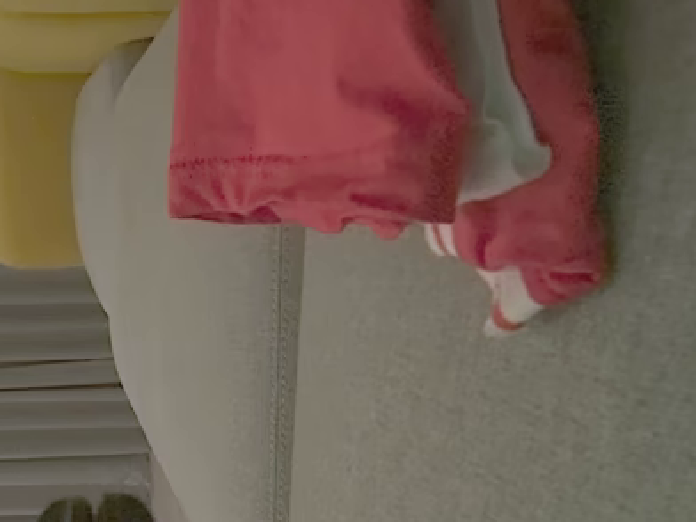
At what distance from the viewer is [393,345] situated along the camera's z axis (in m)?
0.282

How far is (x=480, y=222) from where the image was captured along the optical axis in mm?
212

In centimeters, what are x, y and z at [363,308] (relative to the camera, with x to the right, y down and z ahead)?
(0.5, 1.6, 31.4)

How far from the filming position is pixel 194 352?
0.725 metres

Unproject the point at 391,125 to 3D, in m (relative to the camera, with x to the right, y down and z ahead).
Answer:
(0.007, -0.026, 0.194)

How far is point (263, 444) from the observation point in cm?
61.4

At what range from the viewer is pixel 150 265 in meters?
0.958

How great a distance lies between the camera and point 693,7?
0.585 feet

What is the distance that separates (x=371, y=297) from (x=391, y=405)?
0.129 ft

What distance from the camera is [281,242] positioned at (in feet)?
1.968

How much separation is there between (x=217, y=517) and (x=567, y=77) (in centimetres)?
56.8

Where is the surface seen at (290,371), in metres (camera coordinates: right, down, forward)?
(-0.036, 0.073, 0.603)

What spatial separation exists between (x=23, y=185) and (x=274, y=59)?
2.637 meters

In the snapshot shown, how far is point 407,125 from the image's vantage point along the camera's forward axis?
191 mm

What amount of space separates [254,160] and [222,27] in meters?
0.038

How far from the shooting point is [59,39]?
180.6 cm

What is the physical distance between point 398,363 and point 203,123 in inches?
3.67
